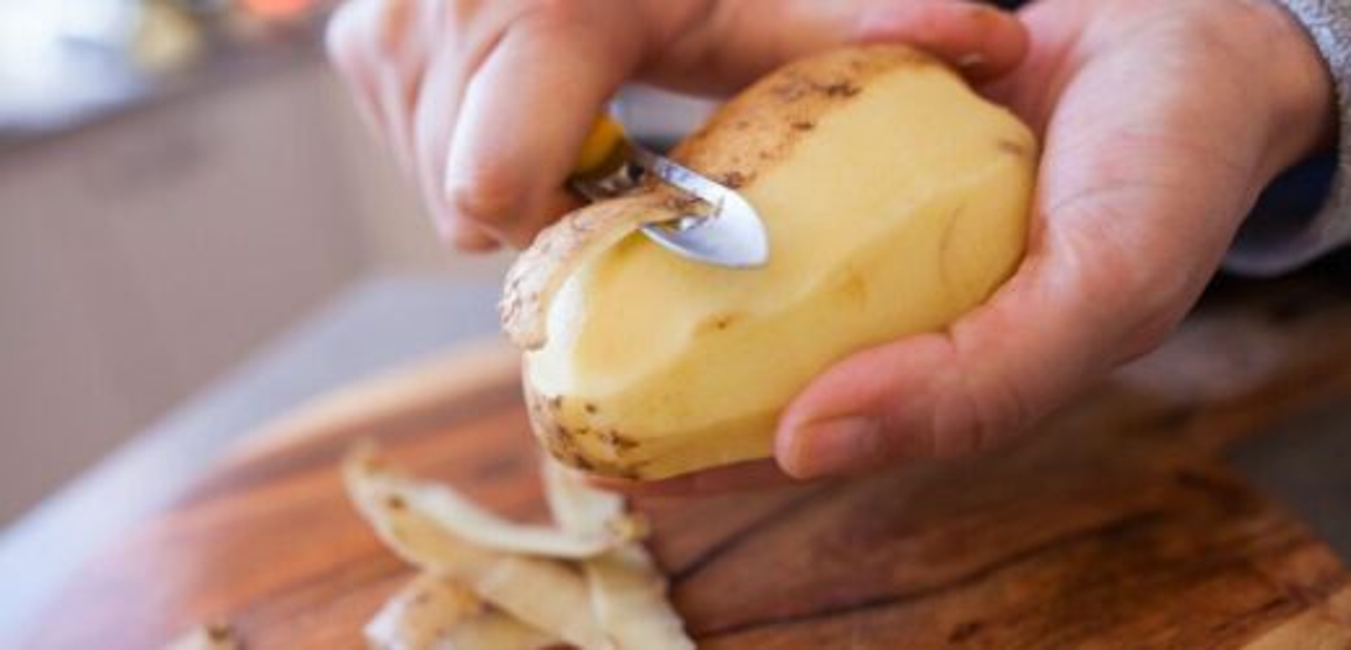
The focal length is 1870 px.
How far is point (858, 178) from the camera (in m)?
0.397
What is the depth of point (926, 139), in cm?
40.7
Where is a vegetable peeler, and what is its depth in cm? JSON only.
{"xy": [687, 232], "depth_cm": 37.6}
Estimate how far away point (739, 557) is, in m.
0.468
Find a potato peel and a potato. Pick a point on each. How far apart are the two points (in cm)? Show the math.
Potato peel: pixel (487, 521), depth ≈ 46.9 cm
Potato: pixel (827, 287), depth ≈ 38.2 cm
Offset across the image ≈ 9.7 cm
Depth offset = 46.9 - 38.2 = 8.7 cm
Distance = √(offset across the image² + depth offset²) = √(9.7² + 8.7²) = 13.0 cm
